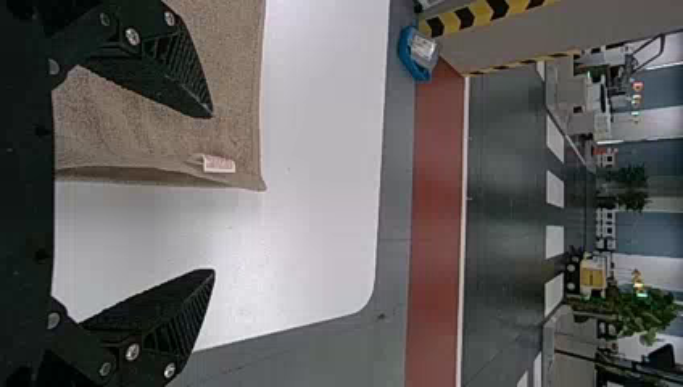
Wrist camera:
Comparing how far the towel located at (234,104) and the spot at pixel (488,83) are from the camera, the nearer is the towel located at (234,104).
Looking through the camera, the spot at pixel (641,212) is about 11.80 m away.
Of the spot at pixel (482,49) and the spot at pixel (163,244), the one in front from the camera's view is the spot at pixel (163,244).
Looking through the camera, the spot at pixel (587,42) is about 2.23 m away.
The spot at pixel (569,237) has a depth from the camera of 8.13 m.
